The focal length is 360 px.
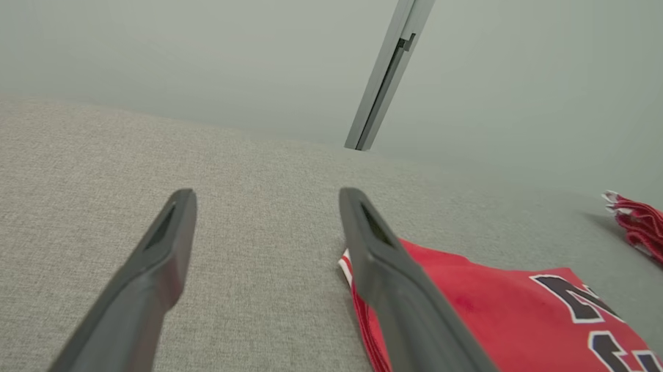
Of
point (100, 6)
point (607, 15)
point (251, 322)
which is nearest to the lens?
point (251, 322)

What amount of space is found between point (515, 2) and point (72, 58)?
819mm

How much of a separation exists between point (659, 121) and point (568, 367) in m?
0.952

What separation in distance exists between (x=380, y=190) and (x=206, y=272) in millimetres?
221

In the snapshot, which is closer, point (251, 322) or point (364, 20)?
point (251, 322)

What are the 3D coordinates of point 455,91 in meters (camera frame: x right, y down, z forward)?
(0.256, -0.198, 0.788)

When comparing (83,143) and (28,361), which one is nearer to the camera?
(28,361)

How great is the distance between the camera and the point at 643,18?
2.489ft

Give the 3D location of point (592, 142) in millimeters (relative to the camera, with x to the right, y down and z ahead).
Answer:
(599, -104, 918)

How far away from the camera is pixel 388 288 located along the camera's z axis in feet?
0.261

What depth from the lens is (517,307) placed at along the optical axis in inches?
10.24

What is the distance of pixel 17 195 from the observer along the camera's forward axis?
23.4 cm

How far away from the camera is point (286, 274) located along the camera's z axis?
0.256 m

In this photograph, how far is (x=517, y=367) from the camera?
0.746 feet

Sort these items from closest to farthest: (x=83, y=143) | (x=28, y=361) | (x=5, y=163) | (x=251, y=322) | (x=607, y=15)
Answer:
(x=28, y=361) → (x=251, y=322) → (x=5, y=163) → (x=83, y=143) → (x=607, y=15)

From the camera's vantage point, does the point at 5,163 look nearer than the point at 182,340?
No

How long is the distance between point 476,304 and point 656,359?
121 millimetres

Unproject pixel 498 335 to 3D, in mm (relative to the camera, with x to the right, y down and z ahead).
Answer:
(98, 89, 243)

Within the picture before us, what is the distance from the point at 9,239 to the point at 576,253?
0.503 m

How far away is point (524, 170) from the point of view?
0.938m

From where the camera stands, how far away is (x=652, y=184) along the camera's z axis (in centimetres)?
103.2

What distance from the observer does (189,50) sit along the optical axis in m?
0.609

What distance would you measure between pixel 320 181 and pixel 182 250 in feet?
0.970
